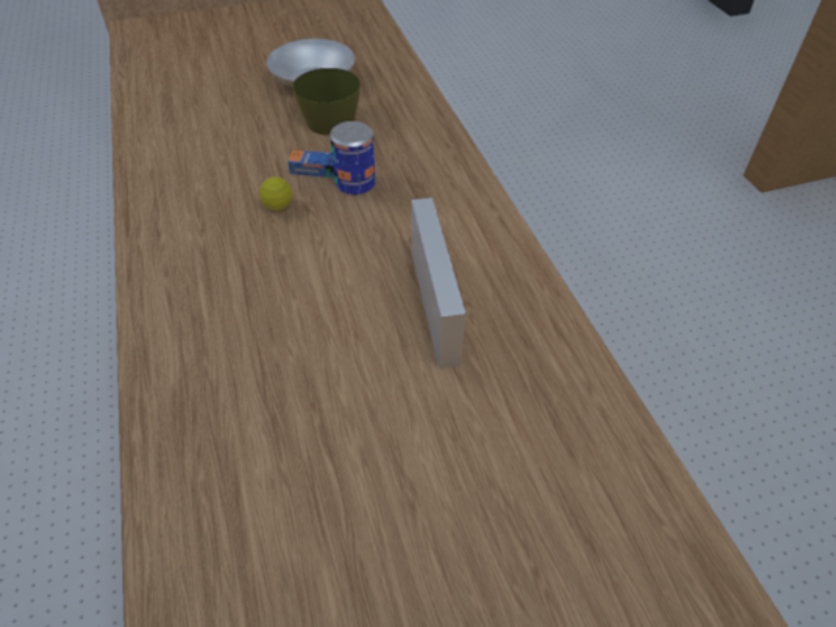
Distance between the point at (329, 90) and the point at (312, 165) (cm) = 23.9
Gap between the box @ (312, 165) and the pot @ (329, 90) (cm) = 8.6
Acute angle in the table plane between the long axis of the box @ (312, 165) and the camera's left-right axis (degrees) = 8
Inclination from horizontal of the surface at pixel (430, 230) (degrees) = 0
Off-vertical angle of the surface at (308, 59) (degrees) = 52
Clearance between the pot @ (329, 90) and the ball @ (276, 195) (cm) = 18.9
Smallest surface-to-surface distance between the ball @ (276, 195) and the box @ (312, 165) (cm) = 6.6
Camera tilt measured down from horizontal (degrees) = 48
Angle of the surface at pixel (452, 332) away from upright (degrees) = 0
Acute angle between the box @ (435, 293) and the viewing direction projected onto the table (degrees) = 10
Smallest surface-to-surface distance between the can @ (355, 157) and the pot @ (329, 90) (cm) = 11.1
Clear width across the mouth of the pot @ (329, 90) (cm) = 13.0
